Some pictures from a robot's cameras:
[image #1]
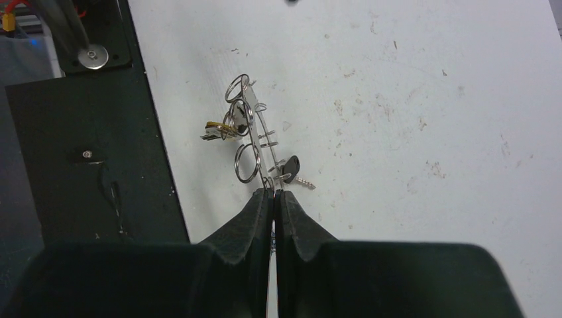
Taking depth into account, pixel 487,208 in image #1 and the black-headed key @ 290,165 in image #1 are 320 mm apart.
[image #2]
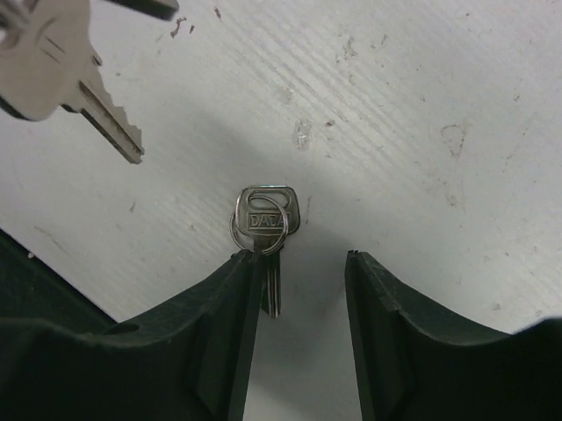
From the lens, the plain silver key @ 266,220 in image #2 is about 152 mm away.
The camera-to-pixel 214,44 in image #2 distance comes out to 148 mm.
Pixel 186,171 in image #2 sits 154 mm from the camera.
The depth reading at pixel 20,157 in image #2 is 159 mm.
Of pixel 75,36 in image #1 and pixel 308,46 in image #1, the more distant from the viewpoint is pixel 308,46 in image #1.
